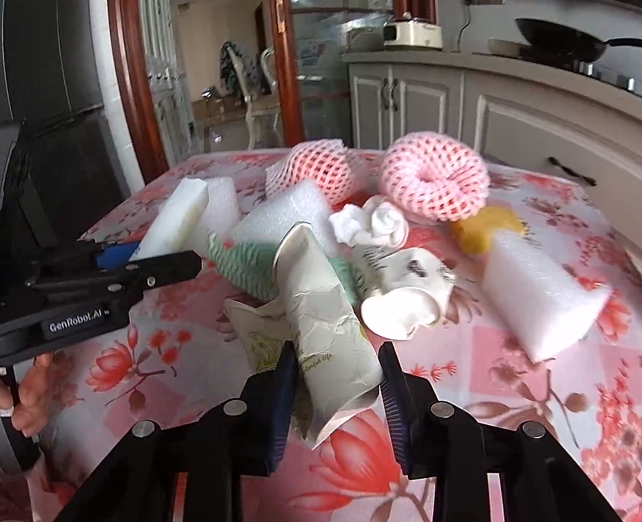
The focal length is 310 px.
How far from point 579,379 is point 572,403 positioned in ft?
0.074

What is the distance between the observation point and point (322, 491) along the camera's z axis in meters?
0.126

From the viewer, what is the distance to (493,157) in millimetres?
694

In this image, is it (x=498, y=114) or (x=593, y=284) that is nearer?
(x=593, y=284)

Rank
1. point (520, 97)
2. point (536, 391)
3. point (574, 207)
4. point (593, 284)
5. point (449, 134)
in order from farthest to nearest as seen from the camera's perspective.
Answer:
1. point (449, 134)
2. point (520, 97)
3. point (574, 207)
4. point (593, 284)
5. point (536, 391)

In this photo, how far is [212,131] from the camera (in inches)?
156.78

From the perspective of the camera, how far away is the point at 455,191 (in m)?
0.234

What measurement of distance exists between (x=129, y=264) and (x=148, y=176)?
140.7 cm

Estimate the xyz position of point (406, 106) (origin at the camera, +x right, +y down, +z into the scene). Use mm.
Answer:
(301, -561, 978)

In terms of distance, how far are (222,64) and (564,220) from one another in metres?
2.938

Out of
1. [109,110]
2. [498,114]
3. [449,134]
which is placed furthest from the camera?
[109,110]

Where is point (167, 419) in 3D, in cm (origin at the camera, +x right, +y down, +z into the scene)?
(-10.4, 10.3, 16.5)

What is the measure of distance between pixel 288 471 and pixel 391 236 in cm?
19.8

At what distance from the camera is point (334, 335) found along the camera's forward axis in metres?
0.114

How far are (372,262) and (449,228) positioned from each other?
0.152 m

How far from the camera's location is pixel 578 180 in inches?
18.01

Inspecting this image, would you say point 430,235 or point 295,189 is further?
point 430,235

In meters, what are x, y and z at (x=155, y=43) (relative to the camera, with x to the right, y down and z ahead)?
(-1.238, -1.613, 1.582)

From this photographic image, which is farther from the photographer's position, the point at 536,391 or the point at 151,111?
the point at 151,111

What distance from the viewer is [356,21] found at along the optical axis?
1291mm

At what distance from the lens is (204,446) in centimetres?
6.1

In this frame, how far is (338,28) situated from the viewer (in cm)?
129.0

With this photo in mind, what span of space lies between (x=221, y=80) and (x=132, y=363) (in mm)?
3013
